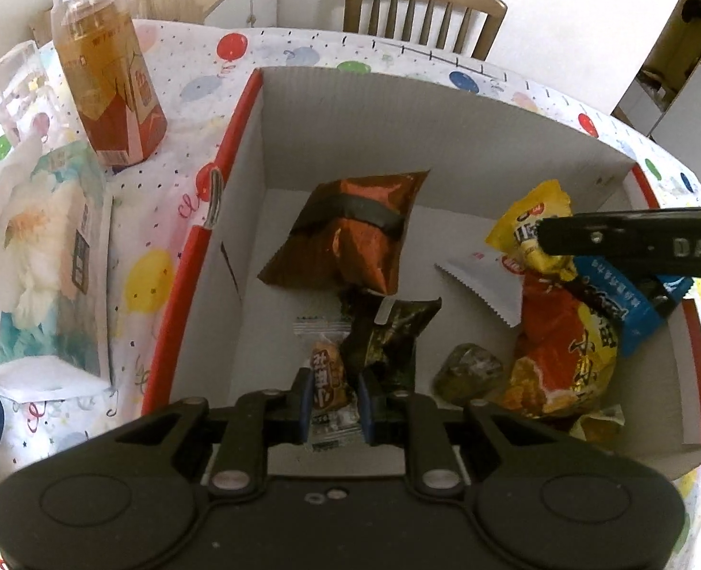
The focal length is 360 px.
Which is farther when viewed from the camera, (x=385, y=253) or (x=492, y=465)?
(x=385, y=253)

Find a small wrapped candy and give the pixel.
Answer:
(329, 384)

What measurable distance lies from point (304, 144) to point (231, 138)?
0.269 ft

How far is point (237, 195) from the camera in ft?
0.523

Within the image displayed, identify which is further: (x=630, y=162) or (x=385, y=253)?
(x=630, y=162)

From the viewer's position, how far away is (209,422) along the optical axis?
8.3cm

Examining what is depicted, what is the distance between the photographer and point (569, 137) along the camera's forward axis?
18.9 cm

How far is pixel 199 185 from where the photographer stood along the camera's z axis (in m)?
0.248

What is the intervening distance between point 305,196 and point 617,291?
22.0cm

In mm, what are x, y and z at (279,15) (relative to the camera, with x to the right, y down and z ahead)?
(-203, -811, 828)

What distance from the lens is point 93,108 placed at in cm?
19.1

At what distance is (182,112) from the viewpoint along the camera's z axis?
11.50 inches

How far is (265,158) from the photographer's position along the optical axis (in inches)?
8.84

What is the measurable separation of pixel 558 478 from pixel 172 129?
1.162ft

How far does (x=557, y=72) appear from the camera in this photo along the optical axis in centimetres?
90.6

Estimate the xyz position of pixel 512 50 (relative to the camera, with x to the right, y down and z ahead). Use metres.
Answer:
(0.526, -0.755, 0.875)

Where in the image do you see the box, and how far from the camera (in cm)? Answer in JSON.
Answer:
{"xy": [345, 126], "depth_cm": 20.4}

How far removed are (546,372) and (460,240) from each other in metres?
0.121

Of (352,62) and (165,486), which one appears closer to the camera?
(165,486)
